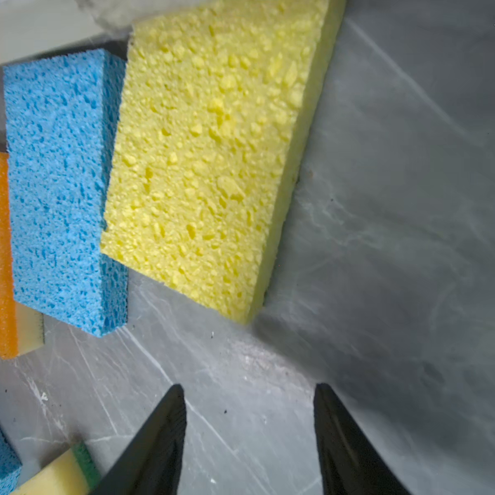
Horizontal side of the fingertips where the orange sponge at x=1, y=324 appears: left
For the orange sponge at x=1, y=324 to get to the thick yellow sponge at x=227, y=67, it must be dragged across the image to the right.
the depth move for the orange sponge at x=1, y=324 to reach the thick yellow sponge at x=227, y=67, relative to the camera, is closer
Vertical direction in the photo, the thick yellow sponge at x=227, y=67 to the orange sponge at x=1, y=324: down.
